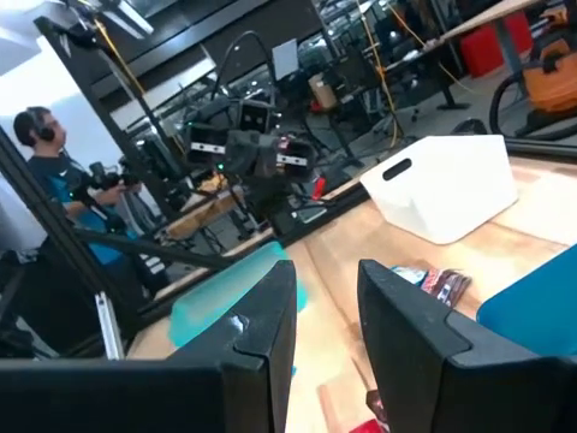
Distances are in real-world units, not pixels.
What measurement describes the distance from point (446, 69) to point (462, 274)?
496.4cm

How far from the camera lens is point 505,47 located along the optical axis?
3.19 meters

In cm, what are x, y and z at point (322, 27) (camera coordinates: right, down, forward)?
(37.5, -206.8, 424.9)

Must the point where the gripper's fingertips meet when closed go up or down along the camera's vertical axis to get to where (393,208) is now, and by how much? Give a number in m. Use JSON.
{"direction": "up", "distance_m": 0.029}

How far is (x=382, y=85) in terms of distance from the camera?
14.498 feet

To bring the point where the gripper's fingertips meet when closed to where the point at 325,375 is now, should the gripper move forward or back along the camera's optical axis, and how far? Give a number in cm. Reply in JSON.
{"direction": "forward", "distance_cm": 27.4}

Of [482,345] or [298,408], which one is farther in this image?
[298,408]

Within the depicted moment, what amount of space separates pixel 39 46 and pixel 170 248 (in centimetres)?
302.5

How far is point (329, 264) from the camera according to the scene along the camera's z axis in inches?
23.63

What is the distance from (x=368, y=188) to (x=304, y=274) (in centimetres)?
16.7

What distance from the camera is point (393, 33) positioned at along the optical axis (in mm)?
4362

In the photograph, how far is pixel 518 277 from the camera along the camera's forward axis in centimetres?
36.1

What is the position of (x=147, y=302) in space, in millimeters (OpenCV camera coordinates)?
(-297, 181, 834)

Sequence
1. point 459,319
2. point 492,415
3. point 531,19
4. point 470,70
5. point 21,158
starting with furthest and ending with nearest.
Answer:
point 470,70 > point 531,19 > point 21,158 > point 459,319 > point 492,415

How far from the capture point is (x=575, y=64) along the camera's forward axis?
2.64 meters

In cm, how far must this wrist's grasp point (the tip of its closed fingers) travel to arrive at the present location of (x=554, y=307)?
23.3

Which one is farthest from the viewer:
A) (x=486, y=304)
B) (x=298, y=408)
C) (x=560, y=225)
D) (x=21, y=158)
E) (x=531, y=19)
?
(x=531, y=19)

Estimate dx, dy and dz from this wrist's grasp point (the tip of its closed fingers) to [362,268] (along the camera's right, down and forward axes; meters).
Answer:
(0.006, -0.004, -0.007)

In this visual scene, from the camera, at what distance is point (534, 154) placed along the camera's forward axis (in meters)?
0.55

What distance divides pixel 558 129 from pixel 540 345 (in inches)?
120.87

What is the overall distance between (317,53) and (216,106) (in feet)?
13.32

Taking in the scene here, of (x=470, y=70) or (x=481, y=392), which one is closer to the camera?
(x=481, y=392)

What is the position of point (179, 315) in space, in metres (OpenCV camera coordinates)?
(-0.157, 0.143, 0.573)

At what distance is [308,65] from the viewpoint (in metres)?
4.30

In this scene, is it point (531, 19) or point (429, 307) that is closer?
point (429, 307)

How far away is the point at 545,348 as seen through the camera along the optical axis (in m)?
0.27

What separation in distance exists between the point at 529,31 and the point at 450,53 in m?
1.11
